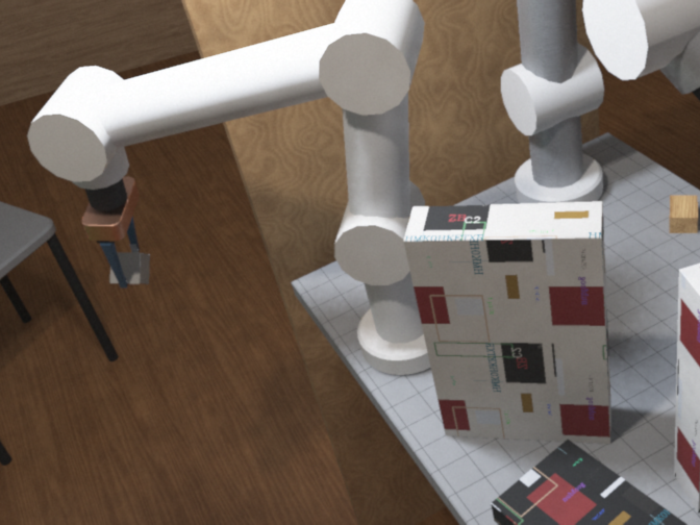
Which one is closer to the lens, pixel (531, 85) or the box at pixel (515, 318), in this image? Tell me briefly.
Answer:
The box at pixel (515, 318) is closest.
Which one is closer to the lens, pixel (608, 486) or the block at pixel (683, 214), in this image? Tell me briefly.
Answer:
Pixel (608, 486) is closest.
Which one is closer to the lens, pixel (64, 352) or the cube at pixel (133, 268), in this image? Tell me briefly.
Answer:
The cube at pixel (133, 268) is closest.
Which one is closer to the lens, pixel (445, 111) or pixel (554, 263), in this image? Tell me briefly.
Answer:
Pixel (554, 263) is closest.
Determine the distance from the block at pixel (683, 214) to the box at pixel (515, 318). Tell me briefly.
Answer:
I get 45.2 centimetres.
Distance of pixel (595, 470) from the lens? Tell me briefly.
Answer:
Somewhere near 99.8 centimetres.
